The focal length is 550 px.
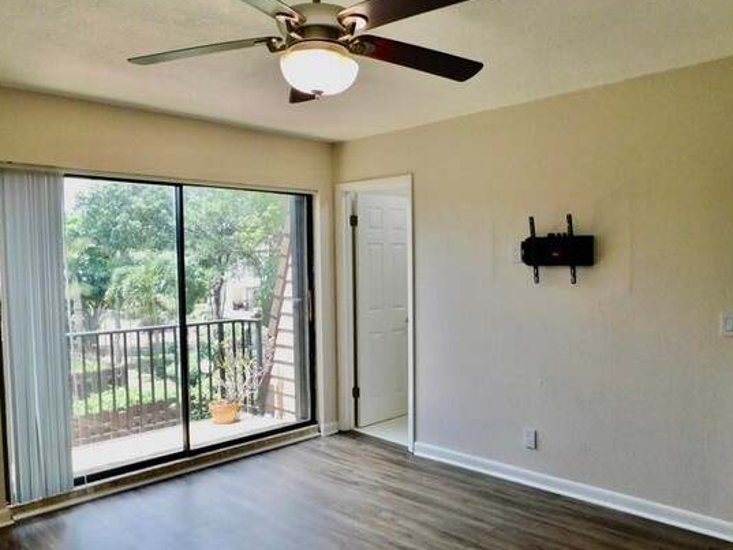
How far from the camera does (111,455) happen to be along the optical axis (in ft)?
12.7

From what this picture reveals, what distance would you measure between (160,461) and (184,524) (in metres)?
0.87

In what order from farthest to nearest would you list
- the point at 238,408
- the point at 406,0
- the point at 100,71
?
the point at 238,408 > the point at 100,71 > the point at 406,0

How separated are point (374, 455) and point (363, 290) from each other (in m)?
1.46

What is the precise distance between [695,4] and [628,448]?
7.67 feet

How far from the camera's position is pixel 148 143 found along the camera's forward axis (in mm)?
3729

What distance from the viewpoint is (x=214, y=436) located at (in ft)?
14.4

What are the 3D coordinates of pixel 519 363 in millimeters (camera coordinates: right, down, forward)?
(1033, 602, 3706)

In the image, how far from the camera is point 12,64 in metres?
2.79

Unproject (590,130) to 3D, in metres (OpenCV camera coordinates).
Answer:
(1.35, -0.87, 3.37)

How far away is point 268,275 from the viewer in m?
4.70

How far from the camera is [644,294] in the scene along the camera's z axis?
3.18 metres

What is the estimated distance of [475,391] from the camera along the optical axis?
394 centimetres

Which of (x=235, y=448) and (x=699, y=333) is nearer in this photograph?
(x=699, y=333)

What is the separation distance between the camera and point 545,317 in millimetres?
3584

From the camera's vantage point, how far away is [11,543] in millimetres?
2907

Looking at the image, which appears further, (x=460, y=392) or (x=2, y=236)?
(x=460, y=392)

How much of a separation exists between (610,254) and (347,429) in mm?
2762

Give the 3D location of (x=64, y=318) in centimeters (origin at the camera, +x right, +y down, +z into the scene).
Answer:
(-189, 27, 339)

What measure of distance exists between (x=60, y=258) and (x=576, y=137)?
10.7 feet

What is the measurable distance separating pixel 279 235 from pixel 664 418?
3.15 m

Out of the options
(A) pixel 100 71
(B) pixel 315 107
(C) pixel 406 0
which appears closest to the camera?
(C) pixel 406 0
